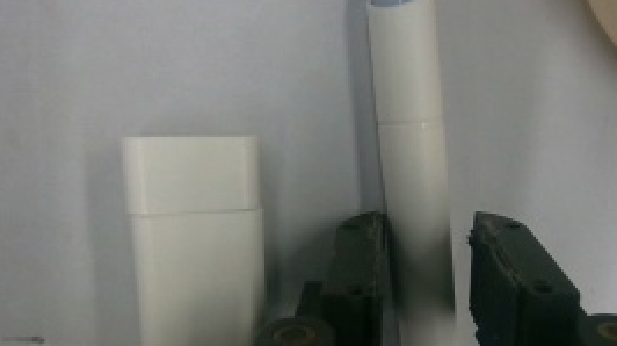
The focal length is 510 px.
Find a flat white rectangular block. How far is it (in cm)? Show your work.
Location: (196, 238)
Endpoints: (134, 277), (264, 267)
Apparent span = sqrt((264 - 134)**2 + (277 - 267)**2) = 130 px
Actual span ~ 1.9 cm
Distance from the camera = focal length * actual span / apparent span = 510 * 1.9 / 130 = 7.5 cm
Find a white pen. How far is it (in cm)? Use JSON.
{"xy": [411, 147], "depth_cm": 9.6}
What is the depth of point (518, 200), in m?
0.119
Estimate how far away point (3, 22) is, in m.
0.079
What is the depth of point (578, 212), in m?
0.126
